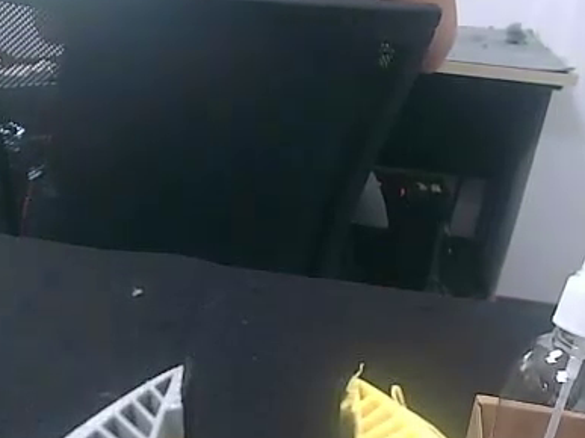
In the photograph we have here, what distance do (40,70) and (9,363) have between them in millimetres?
356

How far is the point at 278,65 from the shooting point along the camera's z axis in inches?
24.76

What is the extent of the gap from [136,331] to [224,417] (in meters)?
0.084

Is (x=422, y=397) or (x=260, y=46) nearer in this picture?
(x=422, y=397)

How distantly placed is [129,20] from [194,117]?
0.109 metres

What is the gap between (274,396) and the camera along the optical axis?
0.348 meters

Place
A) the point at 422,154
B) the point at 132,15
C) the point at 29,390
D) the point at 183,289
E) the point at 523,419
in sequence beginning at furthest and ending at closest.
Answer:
the point at 422,154, the point at 132,15, the point at 183,289, the point at 29,390, the point at 523,419

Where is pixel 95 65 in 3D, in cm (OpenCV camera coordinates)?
(-17.5, -13.6, 61.3)

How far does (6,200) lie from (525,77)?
3.458 ft

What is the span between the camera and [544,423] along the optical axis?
24.2 centimetres

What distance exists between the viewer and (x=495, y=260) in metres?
1.685

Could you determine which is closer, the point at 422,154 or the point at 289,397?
the point at 289,397

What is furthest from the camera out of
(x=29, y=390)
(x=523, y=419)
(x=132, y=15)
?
(x=132, y=15)

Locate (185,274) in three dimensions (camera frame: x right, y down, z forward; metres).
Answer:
(-0.071, 0.036, 0.448)

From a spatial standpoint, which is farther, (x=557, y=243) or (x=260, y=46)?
(x=557, y=243)

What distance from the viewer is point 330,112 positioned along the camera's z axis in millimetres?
669

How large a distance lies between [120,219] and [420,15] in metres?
0.358

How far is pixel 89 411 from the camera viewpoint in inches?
12.62

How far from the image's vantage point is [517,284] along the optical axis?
1.799 m

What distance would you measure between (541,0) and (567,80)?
1.018ft

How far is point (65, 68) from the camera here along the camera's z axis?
61.8 centimetres

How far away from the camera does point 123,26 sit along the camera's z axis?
0.589 metres

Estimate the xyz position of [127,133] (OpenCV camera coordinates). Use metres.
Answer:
(-0.159, -0.082, 0.662)
